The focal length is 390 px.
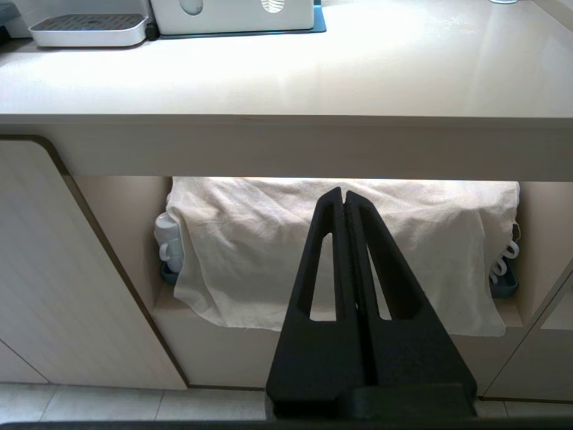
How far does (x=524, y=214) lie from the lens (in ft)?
2.57

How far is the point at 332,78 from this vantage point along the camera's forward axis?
55.3cm

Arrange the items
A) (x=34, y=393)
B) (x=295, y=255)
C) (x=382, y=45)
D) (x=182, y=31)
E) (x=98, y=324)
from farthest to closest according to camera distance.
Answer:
1. (x=34, y=393)
2. (x=98, y=324)
3. (x=295, y=255)
4. (x=182, y=31)
5. (x=382, y=45)

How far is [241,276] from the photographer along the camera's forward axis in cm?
86.1

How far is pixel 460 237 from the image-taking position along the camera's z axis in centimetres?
74.8

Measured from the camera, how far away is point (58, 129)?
542mm

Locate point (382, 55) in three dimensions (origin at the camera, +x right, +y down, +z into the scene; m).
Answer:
(0.152, -0.252, 0.608)

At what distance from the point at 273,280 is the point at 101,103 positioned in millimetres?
487

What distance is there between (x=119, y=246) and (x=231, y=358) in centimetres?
42.7

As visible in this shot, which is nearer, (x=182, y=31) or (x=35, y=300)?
(x=182, y=31)

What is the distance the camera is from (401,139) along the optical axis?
0.49 m

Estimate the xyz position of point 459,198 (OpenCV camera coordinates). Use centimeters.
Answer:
(34.4, -3.3, 75.7)

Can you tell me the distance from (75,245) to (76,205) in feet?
0.36

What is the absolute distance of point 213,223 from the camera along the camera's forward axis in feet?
2.73

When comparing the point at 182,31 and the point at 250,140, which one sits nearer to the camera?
the point at 250,140

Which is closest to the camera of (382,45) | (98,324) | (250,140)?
(250,140)

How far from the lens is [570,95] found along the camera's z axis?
19.00 inches

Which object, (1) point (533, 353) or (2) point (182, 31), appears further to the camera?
(1) point (533, 353)

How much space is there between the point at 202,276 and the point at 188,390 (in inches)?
18.99

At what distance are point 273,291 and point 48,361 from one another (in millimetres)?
674

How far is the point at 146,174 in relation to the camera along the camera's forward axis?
0.58 m

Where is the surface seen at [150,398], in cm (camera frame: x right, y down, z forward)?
(-39.3, 53.1, 114.2)

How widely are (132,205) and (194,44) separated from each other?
0.32m
